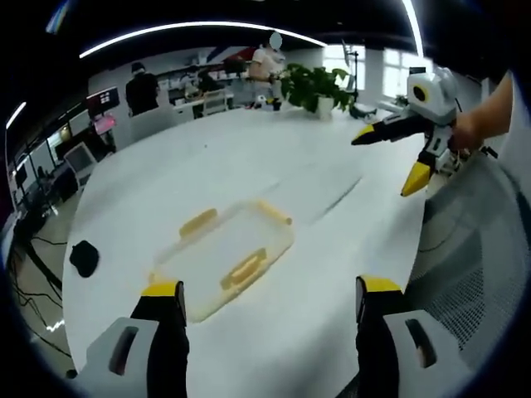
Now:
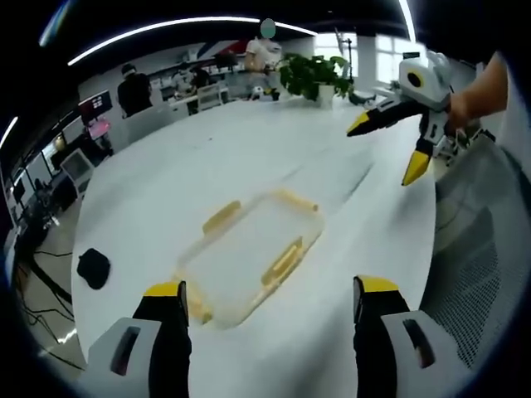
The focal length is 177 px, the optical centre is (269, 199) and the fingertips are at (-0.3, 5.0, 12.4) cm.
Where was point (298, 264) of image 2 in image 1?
[262, 274]
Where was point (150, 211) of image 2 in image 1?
[140, 210]
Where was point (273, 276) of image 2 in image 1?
[232, 282]
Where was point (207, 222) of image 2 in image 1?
[184, 226]
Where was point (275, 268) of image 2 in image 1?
[233, 275]
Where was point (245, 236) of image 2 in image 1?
[217, 243]
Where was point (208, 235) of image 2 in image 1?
[185, 239]
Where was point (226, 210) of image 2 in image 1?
[202, 216]
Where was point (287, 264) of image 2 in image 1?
[248, 274]
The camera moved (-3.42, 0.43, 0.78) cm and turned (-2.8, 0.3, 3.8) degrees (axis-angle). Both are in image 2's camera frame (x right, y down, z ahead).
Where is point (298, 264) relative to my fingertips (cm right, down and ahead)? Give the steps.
Same point in image 1: (262, 274)
Lens distortion: small
Corrected for the turn = (262, 274) rotated by (2.8, -0.3, -3.8) degrees = (266, 264)
Disparity in x = 266 - 298 = -32 px
Pixels from centre = 266 - 269 = -3 px
Depth = (focal length * move right - pixels from centre * move ahead) / disparity = (177 * (-3.42) - (-3) * 0.78) / (-32) = (-605.34 - (-2.34)) / (-32) = -603 / (-32) = 18.8 cm
Right of the camera ≈ 3.2 cm
Down from the camera ≈ 7.4 cm
Offset = (right, down, depth) - fingertips = (3.2, 7.4, 18.8) - (-0.3, 5.0, 12.4) = (3.5, 2.4, 6.4) cm
Between the fingers? no
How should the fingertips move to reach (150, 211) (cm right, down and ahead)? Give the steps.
Same point in image 1: (140, 210)
Lens distortion: too large to triangulate
Estimated depth ≈ 27.0 cm
Right of the camera ≈ -21.9 cm
Down from the camera ≈ 2.2 cm
Offset = (right, down, depth) - fingertips = (-21.9, 2.2, 27.0) - (-0.3, 5.0, 12.4) = (-21.6, -2.8, 14.6) cm
Between the fingers? no
